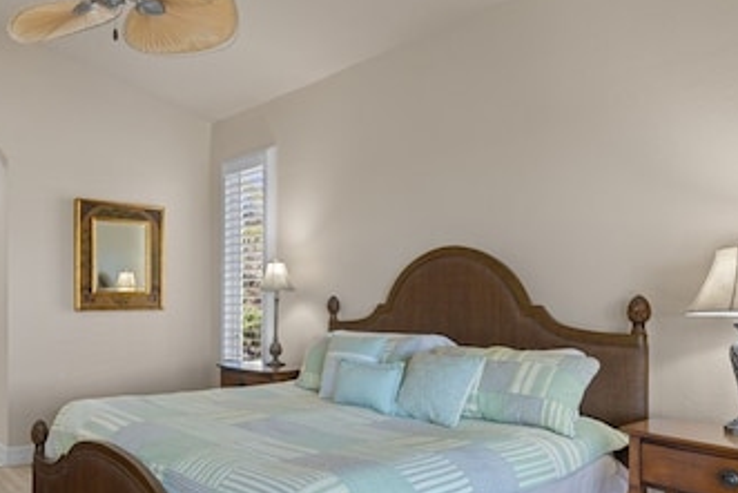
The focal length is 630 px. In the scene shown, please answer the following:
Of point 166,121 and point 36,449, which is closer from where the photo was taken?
point 36,449

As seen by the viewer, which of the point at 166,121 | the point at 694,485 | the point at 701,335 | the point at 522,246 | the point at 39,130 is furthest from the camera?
the point at 166,121

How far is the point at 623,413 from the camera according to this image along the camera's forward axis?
325 centimetres

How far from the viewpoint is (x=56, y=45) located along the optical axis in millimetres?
4723

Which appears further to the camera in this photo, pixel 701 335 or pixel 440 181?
pixel 440 181

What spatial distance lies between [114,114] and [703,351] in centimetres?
436

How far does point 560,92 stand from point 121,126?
3371 millimetres

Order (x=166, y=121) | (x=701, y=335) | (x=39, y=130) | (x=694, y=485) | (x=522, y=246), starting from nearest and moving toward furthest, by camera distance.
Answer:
(x=694, y=485), (x=701, y=335), (x=522, y=246), (x=39, y=130), (x=166, y=121)

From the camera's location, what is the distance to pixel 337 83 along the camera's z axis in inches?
188

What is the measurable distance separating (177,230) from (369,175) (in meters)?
1.96

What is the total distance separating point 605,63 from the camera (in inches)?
139

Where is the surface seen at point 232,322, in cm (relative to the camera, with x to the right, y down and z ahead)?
(-122, 67, 546)

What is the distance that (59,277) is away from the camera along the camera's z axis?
4.63 m

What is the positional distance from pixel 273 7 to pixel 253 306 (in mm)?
2402

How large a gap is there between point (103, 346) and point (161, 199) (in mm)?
1381

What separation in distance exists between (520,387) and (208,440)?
1446 mm

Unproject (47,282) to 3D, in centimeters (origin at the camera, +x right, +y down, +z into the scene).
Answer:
(-252, 27, 456)

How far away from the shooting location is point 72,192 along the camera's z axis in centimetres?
478

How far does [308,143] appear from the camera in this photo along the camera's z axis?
4.94 meters

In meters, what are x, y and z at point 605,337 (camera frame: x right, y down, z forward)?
(1.10, 0.46, 3.36)

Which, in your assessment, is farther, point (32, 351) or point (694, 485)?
point (32, 351)

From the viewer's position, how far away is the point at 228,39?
2677mm

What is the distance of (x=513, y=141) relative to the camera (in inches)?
151
